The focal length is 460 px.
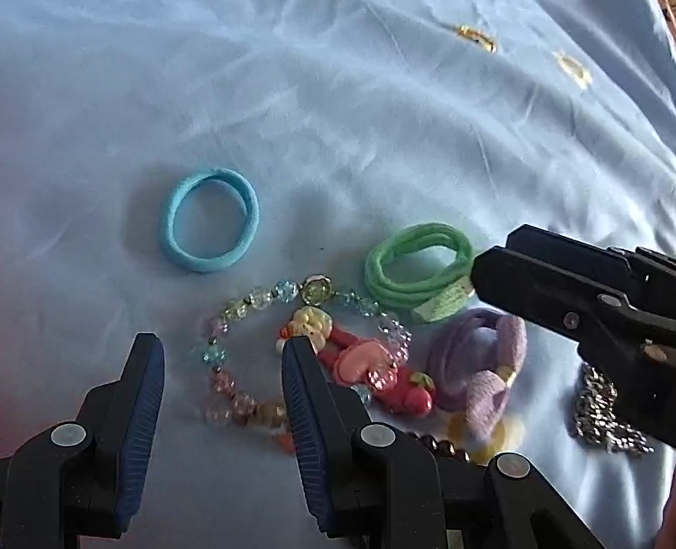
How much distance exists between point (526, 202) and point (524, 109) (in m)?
0.069

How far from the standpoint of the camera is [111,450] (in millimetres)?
70

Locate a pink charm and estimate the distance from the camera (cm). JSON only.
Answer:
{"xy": [364, 362], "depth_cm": 15.2}

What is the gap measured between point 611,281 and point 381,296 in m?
0.090

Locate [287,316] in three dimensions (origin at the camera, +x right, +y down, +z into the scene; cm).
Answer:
(-1.7, 1.4, 15.7)

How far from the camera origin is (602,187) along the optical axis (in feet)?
0.845

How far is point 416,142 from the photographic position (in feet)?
0.678

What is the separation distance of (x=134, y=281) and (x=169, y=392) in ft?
0.131

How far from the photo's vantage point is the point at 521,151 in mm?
227

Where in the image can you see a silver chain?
(601, 413)

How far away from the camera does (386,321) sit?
0.163m

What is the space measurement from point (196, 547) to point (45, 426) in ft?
0.192

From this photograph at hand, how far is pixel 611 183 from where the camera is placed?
0.266 meters

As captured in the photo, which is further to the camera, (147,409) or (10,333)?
(10,333)

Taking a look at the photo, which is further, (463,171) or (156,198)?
(463,171)

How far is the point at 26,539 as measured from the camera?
47mm

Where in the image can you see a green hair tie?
(419, 267)

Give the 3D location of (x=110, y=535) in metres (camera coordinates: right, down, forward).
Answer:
(-0.036, 0.047, 0.063)

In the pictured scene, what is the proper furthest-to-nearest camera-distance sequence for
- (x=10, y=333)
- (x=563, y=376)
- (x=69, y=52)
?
(x=563, y=376) → (x=69, y=52) → (x=10, y=333)

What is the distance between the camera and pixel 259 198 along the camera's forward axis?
17.0cm

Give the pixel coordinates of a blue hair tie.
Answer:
[210,219]
